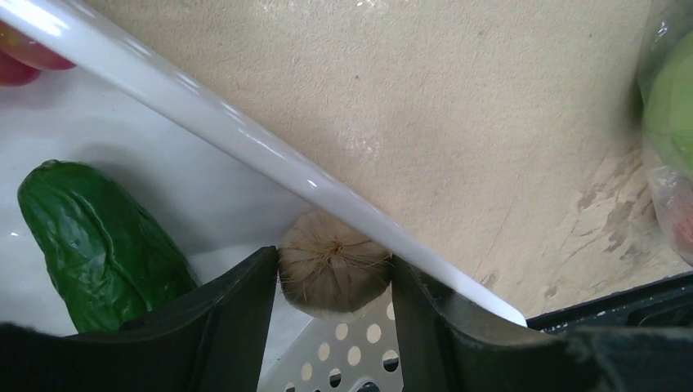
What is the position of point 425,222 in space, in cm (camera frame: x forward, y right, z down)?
(19.7, 4.1, 1.4)

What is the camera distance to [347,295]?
0.135 metres

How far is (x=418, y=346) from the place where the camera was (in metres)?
0.087

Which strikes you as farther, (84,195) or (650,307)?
(650,307)

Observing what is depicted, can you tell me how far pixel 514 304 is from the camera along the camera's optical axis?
0.864ft

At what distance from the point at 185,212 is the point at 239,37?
2.87 inches

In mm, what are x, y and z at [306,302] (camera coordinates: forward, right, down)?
(137, -17, 41)

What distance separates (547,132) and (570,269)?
13.0cm

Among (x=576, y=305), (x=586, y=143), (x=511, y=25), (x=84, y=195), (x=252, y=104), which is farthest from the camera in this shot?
(x=576, y=305)

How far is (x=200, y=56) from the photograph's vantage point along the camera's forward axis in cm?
12.6

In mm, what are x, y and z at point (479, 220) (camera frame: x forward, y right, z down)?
(211, 77, 14)

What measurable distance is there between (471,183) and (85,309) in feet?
0.587

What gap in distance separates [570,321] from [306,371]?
24.5 centimetres

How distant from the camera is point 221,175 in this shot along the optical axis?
0.144 m

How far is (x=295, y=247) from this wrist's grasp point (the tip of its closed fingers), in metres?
0.017

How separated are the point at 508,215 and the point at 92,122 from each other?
21.5cm

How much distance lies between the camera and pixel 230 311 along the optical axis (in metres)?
0.087

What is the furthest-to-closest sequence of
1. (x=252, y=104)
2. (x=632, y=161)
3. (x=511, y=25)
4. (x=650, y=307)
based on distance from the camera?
(x=650, y=307) > (x=632, y=161) > (x=511, y=25) > (x=252, y=104)

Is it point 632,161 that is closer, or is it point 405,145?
point 405,145

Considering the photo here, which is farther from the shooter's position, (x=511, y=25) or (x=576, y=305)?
(x=576, y=305)

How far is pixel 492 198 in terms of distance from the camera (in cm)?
20.7

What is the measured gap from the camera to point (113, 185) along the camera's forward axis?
112mm

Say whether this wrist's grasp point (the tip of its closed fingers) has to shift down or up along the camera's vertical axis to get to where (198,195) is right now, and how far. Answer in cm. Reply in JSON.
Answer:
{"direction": "up", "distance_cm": 2.5}

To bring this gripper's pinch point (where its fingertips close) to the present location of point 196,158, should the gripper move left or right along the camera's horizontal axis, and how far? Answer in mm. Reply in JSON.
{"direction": "left", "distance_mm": 53}

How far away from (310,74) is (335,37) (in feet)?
0.057

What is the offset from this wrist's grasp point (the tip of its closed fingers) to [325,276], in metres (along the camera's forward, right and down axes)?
(-0.014, -0.002, 0.006)

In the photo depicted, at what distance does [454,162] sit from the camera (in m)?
0.185
